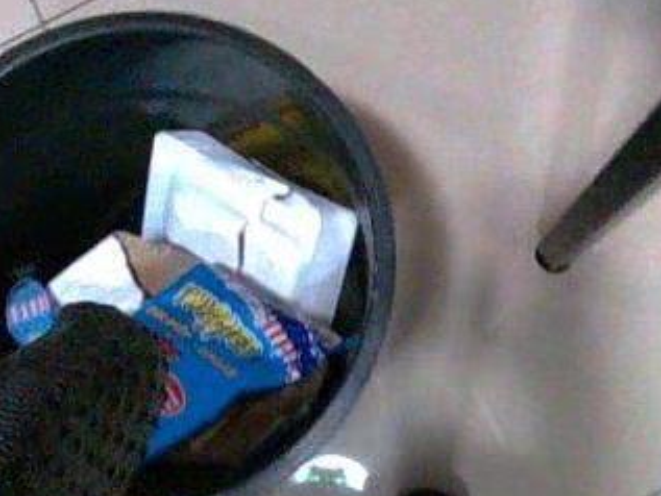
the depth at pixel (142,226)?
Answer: 57.1 centimeters
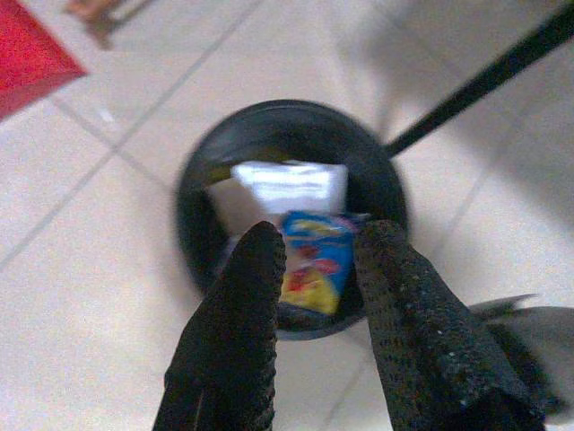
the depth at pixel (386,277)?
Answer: 7.6 centimeters
